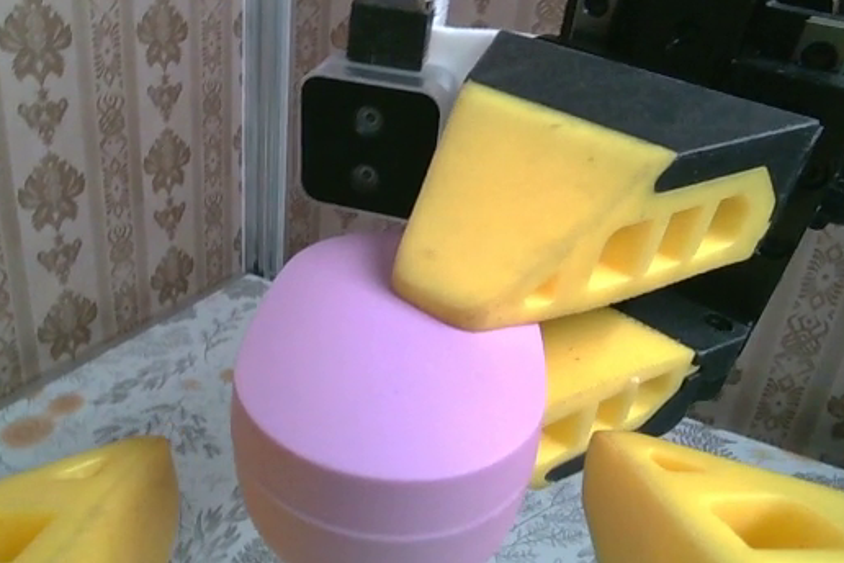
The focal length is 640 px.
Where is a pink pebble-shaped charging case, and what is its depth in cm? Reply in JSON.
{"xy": [385, 424], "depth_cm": 7.1}
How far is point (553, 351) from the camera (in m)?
0.12
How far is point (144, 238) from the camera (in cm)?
69.1
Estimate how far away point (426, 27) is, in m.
0.17
